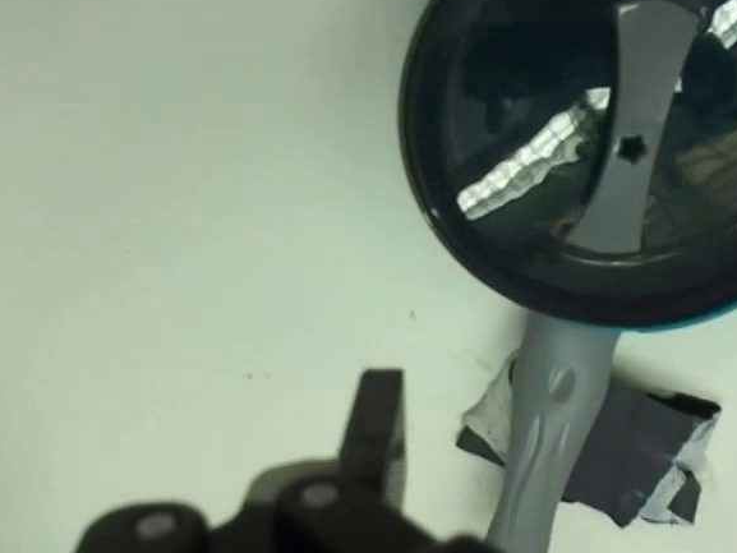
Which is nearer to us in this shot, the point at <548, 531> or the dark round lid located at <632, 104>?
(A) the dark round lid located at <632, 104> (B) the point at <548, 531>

(A) the dark round lid located at <632, 104>

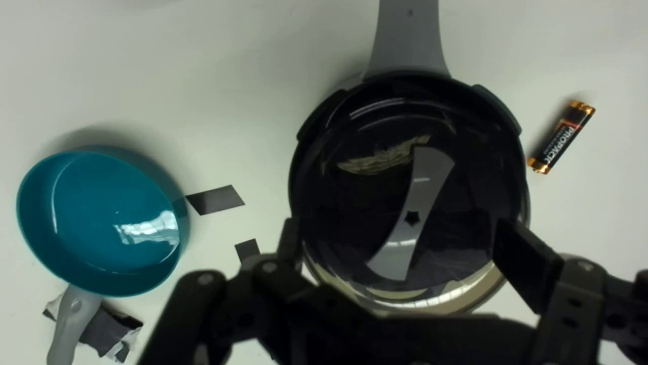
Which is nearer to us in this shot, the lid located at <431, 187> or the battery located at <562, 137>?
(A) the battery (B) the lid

(B) the lid

